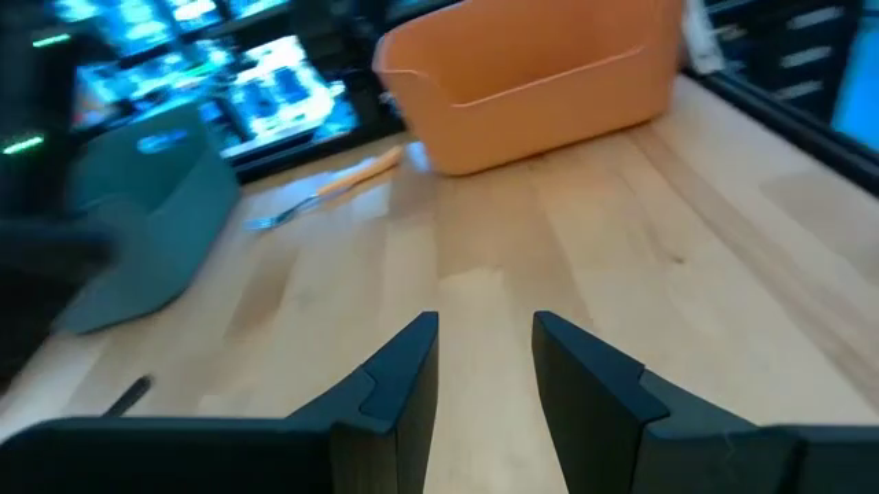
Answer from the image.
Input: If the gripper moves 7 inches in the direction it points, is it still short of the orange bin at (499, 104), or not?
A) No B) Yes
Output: B
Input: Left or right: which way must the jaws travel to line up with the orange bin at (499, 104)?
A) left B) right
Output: B
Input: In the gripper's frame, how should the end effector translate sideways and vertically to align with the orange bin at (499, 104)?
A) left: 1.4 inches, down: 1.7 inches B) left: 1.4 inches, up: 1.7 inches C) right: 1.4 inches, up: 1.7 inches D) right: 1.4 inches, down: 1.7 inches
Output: C
